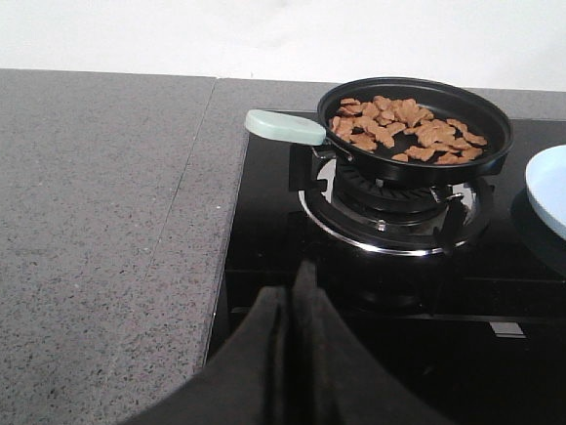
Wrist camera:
The physical length of the pale green handle comes to roughly 6.0 centimetres.
The image puts the meat at a depth of 44.4 centimetres.
Of the pale green handle and the grey stone counter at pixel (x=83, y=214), the shallower in depth is the pale green handle.
